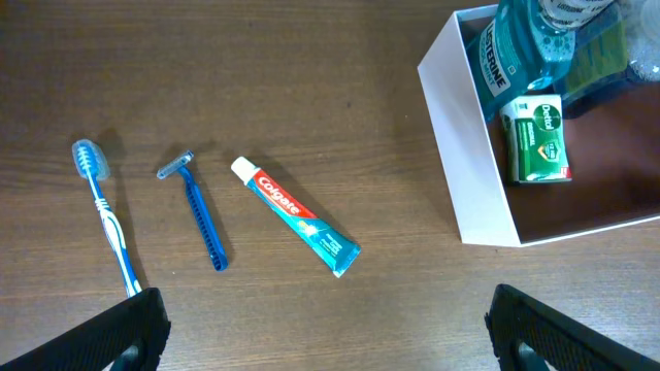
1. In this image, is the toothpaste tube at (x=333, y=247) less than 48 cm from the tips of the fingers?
yes
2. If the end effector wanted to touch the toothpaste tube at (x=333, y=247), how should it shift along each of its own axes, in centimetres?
right 0.3 cm, down 11.7 cm, forward 18.5 cm
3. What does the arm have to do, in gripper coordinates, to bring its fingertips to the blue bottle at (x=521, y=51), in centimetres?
right 13.2 cm, up 5.5 cm, forward 17.6 cm
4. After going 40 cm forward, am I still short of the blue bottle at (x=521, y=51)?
no
